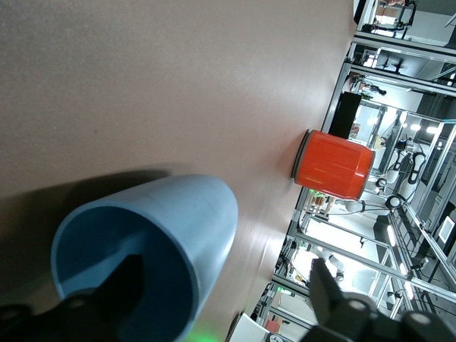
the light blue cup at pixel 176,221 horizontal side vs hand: left
